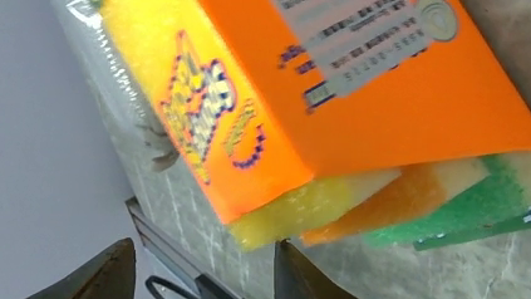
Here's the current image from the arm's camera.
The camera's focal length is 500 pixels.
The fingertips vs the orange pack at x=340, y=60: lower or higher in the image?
Lower.
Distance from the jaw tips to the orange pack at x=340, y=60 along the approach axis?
1.4 centimetres.
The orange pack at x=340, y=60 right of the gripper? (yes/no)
Yes.
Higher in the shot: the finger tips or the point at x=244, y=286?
The finger tips.
